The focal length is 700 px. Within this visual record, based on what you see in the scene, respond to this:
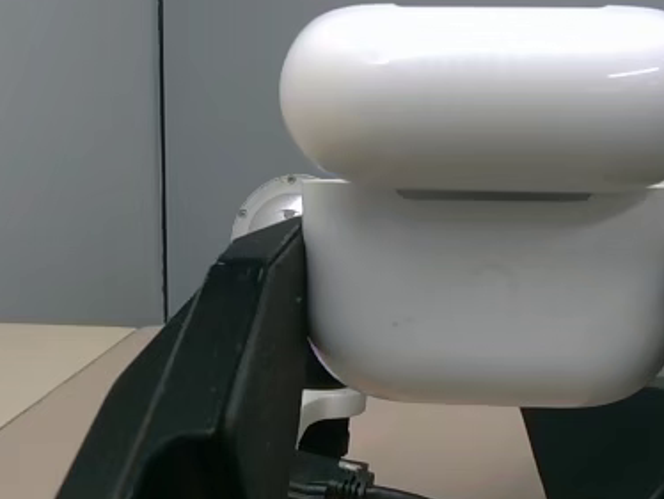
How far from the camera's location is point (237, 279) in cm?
8.2

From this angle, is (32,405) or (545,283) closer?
(545,283)

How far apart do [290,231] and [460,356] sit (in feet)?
0.092

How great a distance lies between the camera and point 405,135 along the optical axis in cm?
7.6

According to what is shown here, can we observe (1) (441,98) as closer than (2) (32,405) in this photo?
Yes

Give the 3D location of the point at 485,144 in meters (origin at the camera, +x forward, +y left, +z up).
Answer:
(0.076, -0.017, 0.012)

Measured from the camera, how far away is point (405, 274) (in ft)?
0.296

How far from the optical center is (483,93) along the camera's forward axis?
0.073 meters

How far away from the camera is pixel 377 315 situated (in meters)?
0.091

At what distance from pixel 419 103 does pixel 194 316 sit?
0.107 ft

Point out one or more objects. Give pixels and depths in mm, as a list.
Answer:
- case [498, 221]: 88 mm

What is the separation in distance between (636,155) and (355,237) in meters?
0.036

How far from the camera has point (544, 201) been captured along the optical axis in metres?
0.086

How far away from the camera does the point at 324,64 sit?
77 mm

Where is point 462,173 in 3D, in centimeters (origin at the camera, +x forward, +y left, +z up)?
(8.0, -1.5, 0.9)

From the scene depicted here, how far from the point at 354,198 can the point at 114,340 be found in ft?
2.131

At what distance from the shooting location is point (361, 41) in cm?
7.6

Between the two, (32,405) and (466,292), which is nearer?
(466,292)
